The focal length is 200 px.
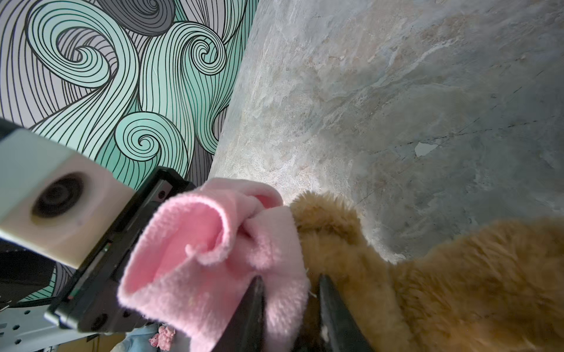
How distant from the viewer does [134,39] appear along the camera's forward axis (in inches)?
19.12

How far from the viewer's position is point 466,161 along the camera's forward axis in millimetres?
189

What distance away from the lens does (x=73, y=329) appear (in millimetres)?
101

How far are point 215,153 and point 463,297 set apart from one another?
2.107 ft

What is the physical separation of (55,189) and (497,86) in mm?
308

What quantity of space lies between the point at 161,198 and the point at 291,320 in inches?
5.17

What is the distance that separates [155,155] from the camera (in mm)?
599

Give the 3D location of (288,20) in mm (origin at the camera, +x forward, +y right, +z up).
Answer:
(448, -4, 323)

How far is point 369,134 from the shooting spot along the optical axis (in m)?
0.266

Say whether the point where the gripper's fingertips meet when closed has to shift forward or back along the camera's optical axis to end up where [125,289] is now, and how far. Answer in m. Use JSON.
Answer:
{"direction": "back", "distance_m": 0.019}

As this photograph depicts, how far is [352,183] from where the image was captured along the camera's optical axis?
273mm

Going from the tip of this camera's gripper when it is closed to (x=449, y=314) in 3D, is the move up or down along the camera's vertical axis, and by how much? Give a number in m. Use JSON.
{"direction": "down", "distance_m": 0.020}

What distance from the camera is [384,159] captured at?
247mm

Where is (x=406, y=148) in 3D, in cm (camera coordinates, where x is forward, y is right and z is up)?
(23.0, 13.5, 2.6)

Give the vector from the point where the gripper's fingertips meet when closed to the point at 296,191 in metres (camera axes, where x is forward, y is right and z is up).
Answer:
(0.256, 0.012, 0.020)

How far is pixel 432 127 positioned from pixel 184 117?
0.631m

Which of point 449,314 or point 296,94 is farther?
point 296,94

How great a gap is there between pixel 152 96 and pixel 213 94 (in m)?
0.166

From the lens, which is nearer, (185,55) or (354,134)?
(354,134)

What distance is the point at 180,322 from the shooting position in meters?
0.071

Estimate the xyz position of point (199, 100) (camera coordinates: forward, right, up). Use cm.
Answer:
(61.6, -28.1, 21.1)

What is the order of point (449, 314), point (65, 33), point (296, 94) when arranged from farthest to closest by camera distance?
1. point (65, 33)
2. point (296, 94)
3. point (449, 314)

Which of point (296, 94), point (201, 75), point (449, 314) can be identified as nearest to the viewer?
point (449, 314)

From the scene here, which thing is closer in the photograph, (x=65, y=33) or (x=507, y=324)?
(x=507, y=324)

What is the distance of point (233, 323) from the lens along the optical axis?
0.215ft

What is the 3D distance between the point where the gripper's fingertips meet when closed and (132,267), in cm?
6.4

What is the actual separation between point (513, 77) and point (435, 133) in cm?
6.8
